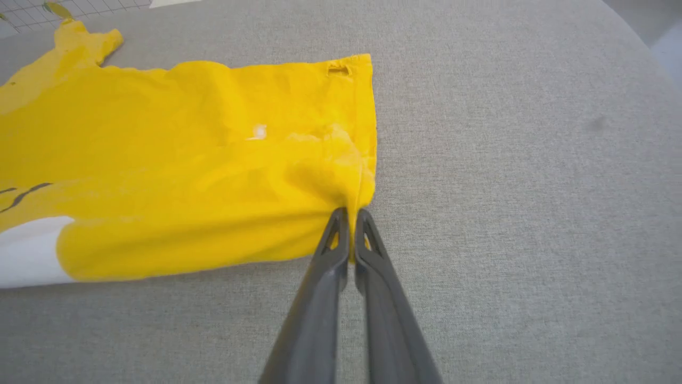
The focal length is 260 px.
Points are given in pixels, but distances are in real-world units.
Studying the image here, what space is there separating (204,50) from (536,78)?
33.8 centimetres

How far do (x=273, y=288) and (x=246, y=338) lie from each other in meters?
0.035

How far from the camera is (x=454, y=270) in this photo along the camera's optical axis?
0.176 meters

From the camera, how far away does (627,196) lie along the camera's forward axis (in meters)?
0.191

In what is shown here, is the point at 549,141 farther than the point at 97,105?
No

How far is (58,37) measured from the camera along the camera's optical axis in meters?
0.289

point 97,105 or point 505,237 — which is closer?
point 505,237

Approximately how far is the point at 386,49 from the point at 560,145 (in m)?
0.178

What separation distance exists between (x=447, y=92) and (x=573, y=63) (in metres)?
0.138

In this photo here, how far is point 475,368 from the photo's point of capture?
0.156 m

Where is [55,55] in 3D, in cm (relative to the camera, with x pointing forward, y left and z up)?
(27.1, 31.6, 14.9)

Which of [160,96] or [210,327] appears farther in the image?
[160,96]

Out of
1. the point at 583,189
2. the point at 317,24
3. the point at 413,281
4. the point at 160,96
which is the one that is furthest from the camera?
the point at 317,24

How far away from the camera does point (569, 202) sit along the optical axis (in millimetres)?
192

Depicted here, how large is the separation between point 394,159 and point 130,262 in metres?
0.186

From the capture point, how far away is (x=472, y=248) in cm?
18.1

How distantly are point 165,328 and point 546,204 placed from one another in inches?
11.26

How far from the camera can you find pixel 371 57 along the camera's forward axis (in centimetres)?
26.0

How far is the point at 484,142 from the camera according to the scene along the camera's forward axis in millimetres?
213

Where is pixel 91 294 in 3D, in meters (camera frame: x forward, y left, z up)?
(0.189, 0.186, -0.077)

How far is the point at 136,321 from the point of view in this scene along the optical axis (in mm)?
181

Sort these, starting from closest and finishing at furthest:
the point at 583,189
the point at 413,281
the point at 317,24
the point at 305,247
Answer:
the point at 305,247 → the point at 413,281 → the point at 583,189 → the point at 317,24

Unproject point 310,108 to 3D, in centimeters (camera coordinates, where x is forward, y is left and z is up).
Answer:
(23.0, 2.7, 7.2)
